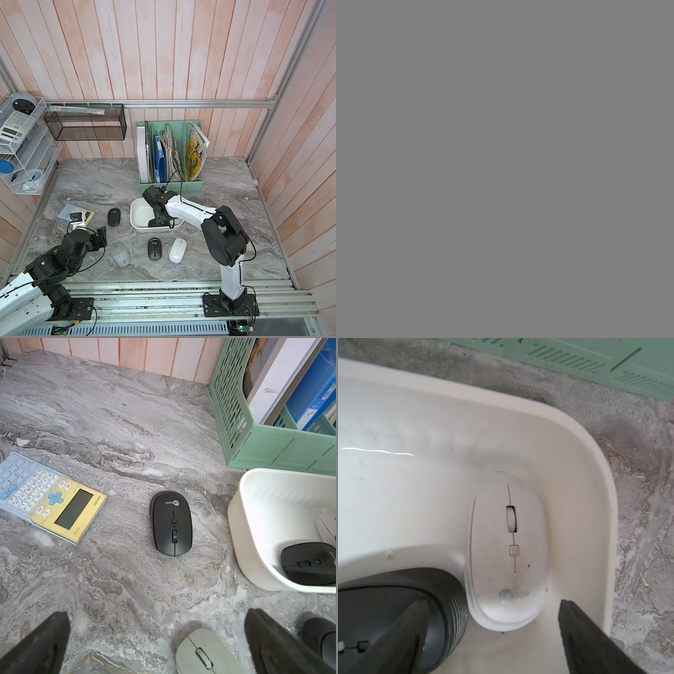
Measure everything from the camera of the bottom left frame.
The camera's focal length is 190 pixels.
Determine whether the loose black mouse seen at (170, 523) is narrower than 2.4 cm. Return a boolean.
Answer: false
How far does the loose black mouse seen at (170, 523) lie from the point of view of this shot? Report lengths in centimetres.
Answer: Close to 25.7 cm.
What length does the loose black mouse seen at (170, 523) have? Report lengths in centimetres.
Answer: About 8.9 cm, I think.
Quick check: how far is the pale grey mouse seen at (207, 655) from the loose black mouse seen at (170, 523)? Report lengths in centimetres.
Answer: roughly 14.1 cm
